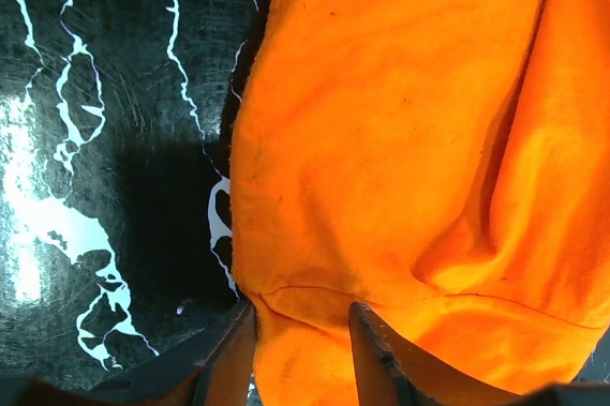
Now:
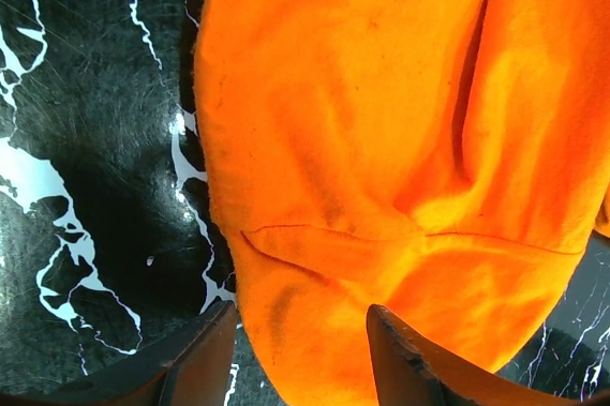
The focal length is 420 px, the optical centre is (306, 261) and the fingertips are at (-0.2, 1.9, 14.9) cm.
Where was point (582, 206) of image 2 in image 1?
[608, 283]
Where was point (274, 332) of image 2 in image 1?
[285, 387]
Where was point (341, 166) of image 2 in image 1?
[362, 233]
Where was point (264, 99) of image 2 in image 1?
[294, 171]
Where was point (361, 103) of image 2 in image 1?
[389, 173]
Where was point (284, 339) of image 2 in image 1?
[294, 392]
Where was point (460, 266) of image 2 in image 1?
[479, 328]
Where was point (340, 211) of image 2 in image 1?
[355, 276]
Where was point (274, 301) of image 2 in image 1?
[286, 357]
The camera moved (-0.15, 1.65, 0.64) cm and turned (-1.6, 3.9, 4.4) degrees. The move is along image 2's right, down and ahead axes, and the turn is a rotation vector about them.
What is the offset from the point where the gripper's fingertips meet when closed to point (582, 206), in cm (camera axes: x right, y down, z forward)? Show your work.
In image 1: (608, 283)
Lens distortion: small
With the camera's turn undone = (608, 283) rotated by (1.6, -3.9, -4.4) degrees = (567, 249)
Parallax in y = 249 - 206 = 43 px
Pixels from centre = 249 - 261 = -12 px
Depth = (focal length · move down - pixels from centre · move ahead) / parallax = (420 · 1.65 - (-12) · 0.64) / 43 = (693 - (-7.68)) / 43 = 700.68 / 43 = 16.3 cm
Right of the camera ≈ 10.9 cm
Down from the camera ≈ -2.2 cm
From the fingertips = (right, down, depth) - fingertips = (10.9, -2.2, 16.3) - (-0.2, 1.9, 14.9) = (11.1, -4.1, 1.4) cm
Between the fingers? no
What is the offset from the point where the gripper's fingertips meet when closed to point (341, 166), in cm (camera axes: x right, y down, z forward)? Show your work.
In image 1: (362, 233)
Lens distortion: small
With the camera's turn undone = (362, 233) rotated by (1.6, -3.9, -4.4) degrees = (330, 218)
Parallax in y = 218 - 166 = 52 px
Pixels from centre = 218 - 261 = -43 px
Depth = (focal length · move down - pixels from centre · move ahead) / parallax = (420 · 1.65 - (-43) · 0.64) / 52 = (693 - (-27.52)) / 52 = 720.52 / 52 = 13.9 cm
Right of the camera = (x - centre x) · depth / focal length = (341 - 306) · 13.9 / 420 = 1.2 cm
Down from the camera = (y - centre y) · depth / focal length = (166 - 261) · 13.9 / 420 = -3.1 cm
From the fingertips = (right, down, depth) - fingertips = (1.2, -3.1, 13.9) - (-0.2, 1.9, 14.9) = (1.4, -5.0, -1.0) cm
Between the fingers? no
